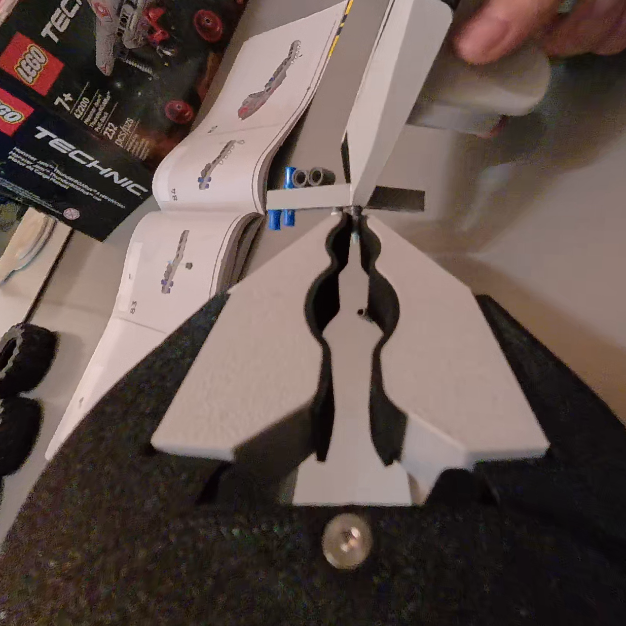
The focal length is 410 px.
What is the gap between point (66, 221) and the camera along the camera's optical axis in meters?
0.373

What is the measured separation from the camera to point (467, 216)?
0.178 m

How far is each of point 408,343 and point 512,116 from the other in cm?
15.7

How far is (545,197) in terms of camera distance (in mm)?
158

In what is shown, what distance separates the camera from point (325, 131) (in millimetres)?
258

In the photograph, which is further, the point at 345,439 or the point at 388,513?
the point at 345,439

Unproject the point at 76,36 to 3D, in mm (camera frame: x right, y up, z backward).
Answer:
(-174, 207, -298)

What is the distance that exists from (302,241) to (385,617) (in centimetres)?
8.7

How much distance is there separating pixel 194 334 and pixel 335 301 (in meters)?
0.038

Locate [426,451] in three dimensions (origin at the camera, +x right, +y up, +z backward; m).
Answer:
(0.019, -0.022, -0.070)

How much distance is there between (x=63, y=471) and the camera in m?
0.068

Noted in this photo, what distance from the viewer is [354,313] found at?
0.200 m

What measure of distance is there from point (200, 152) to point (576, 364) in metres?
0.286

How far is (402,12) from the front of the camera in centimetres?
10.6

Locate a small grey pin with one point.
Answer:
(354, 212)

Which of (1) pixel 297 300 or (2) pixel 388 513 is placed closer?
(2) pixel 388 513

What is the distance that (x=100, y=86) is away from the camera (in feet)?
1.031

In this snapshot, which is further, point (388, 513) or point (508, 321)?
point (508, 321)

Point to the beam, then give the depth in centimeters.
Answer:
[307, 195], 15.2 centimeters
